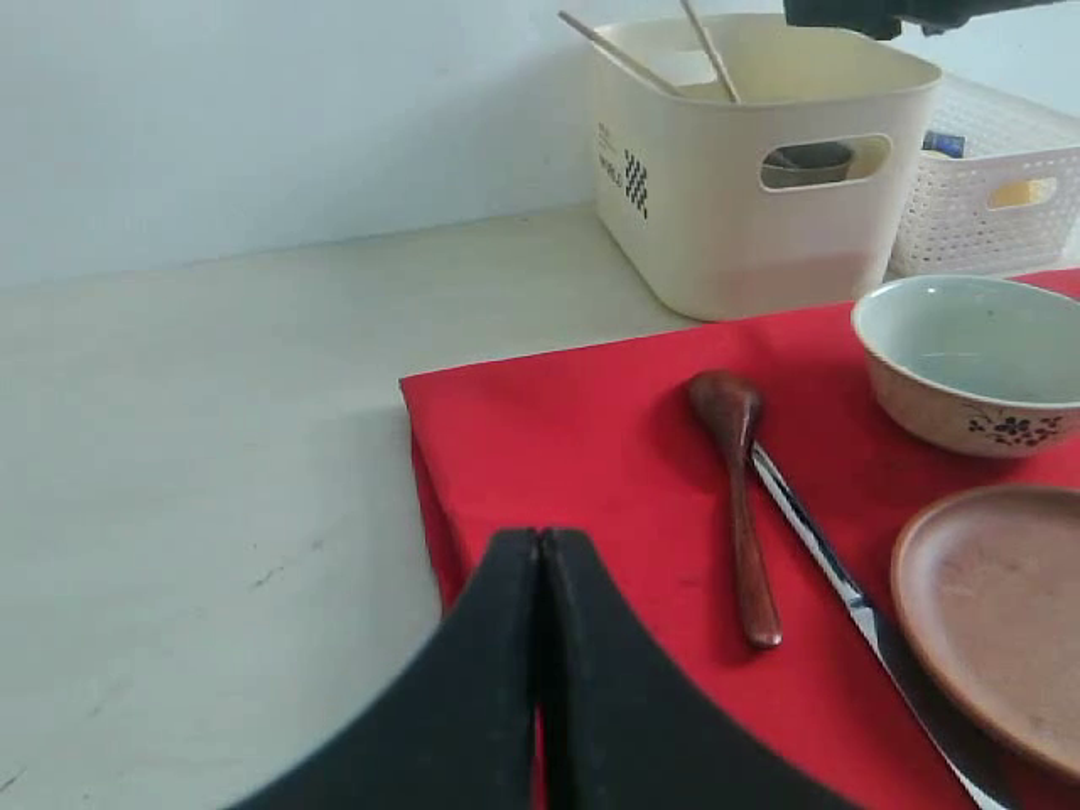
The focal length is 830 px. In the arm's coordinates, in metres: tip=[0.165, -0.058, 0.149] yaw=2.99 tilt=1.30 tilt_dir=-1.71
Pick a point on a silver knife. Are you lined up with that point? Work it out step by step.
Silver knife: pixel (957, 741)
Going straight down, the gripper lands: below the image
Gap right in the image: about 0.137 m
Gap up in the image: about 0.080 m
Image right, in the arm's axes = (cos(yaw), sin(yaw)) = (cos(2.99), sin(2.99)) = (-0.989, 0.151)
Image up, in the arm's axes = (-sin(yaw), cos(yaw)) = (-0.151, -0.989)
Move = gap right * image right + gap up * image up = 0.137 * (-0.989, 0.151) + 0.080 * (-0.151, -0.989) = (-0.148, -0.058) m
Target = tip + move = (0.165, -0.058) + (-0.148, -0.058) = (0.017, -0.116) m
Length of the move = sqrt((-0.148)^2 + (-0.058)^2) = 0.159 m
Lined up (within 0.02 m)? 0.159 >= 0.02, so no
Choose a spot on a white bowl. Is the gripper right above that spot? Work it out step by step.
White bowl: pixel (972, 358)
Going straight down, the gripper lands: below the image
Gap right in the image: about 0.229 m
Gap up in the image: about 0.295 m
Image right, in the arm's axes = (cos(yaw), sin(yaw)) = (cos(2.99), sin(2.99)) = (-0.989, 0.151)
Image up, in the arm's axes = (-sin(yaw), cos(yaw)) = (-0.151, -0.989)
Move = gap right * image right + gap up * image up = 0.229 * (-0.989, 0.151) + 0.295 * (-0.151, -0.989) = (-0.271, -0.257) m
Target = tip + move = (0.165, -0.058) + (-0.271, -0.257) = (-0.106, -0.315) m
Length of the move = sqrt((-0.271)^2 + (-0.257)^2) = 0.373 m
Lined up (within 0.02 m)? 0.373 >= 0.02, so no
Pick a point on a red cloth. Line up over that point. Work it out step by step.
Red cloth: pixel (586, 439)
Going straight down, the gripper lands: below the image
Gap right in the image: about 0.017 m
Gap up in the image: about 0.245 m
Image right, in the arm's axes = (cos(yaw), sin(yaw)) = (cos(2.99), sin(2.99)) = (-0.989, 0.151)
Image up, in the arm's axes = (-sin(yaw), cos(yaw)) = (-0.151, -0.989)
Move = gap right * image right + gap up * image up = 0.017 * (-0.989, 0.151) + 0.245 * (-0.151, -0.989) = (-0.054, -0.240) m
Target = tip + move = (0.165, -0.058) + (-0.054, -0.240) = (0.111, -0.298) m
Length of the move = sqrt((-0.054)^2 + (-0.240)^2) = 0.246 m
Lined up to begin with (within 0.02 m)? 0.246 >= 0.02, so no
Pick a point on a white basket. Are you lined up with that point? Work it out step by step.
White basket: pixel (726, 245)
Going straight down, the gripper lands: below the image
Gap right in the image: about 0.107 m
Gap up in the image: about 0.368 m
Image right, in the arm's axes = (cos(yaw), sin(yaw)) = (cos(2.99), sin(2.99)) = (-0.989, 0.151)
Image up, in the arm's axes = (-sin(yaw), cos(yaw)) = (-0.151, -0.989)
Move = gap right * image right + gap up * image up = 0.107 * (-0.989, 0.151) + 0.368 * (-0.151, -0.989) = (-0.161, -0.348) m
Target = tip + move = (0.165, -0.058) + (-0.161, -0.348) = (0.004, -0.406) m
Length of the move = sqrt((-0.161)^2 + (-0.348)^2) = 0.383 m
Lined up (within 0.02 m)? 0.383 >= 0.02, so no
